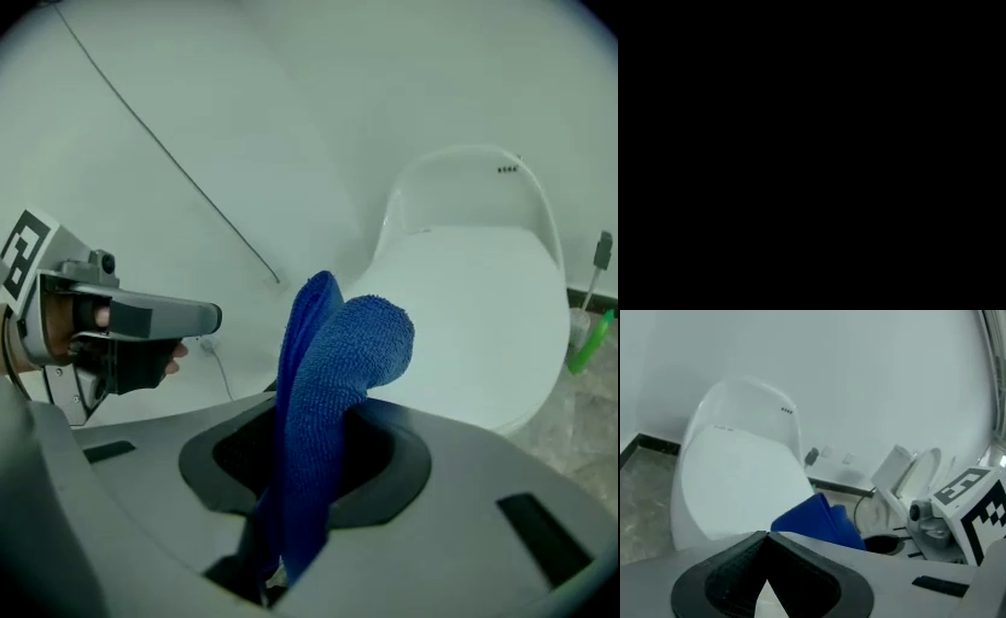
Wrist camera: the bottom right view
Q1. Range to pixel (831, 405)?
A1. about 106.5 cm

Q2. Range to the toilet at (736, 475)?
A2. about 34.8 cm

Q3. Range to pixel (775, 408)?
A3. about 59.2 cm

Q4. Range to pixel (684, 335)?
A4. about 47.4 cm

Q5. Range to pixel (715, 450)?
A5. about 36.2 cm

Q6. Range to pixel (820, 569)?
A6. about 7.1 cm

